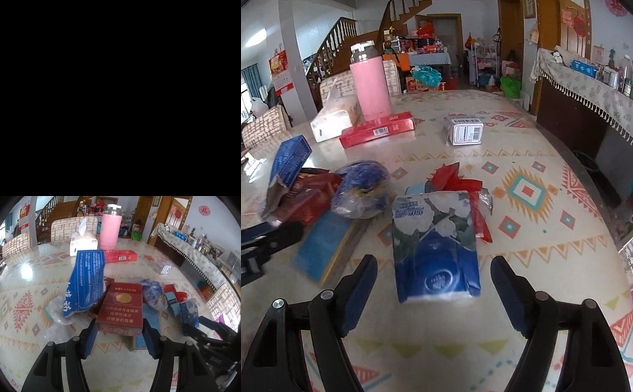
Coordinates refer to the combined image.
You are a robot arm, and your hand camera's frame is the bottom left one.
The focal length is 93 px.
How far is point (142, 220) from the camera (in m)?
2.43
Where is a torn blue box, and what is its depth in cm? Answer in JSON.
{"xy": [87, 283], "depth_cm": 11.8}
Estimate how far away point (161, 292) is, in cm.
16.5
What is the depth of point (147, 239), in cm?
228.2
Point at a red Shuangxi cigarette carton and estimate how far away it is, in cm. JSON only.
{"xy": [123, 307], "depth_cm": 12.1}
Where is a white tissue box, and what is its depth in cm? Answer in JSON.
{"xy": [83, 242], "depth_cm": 24.1}
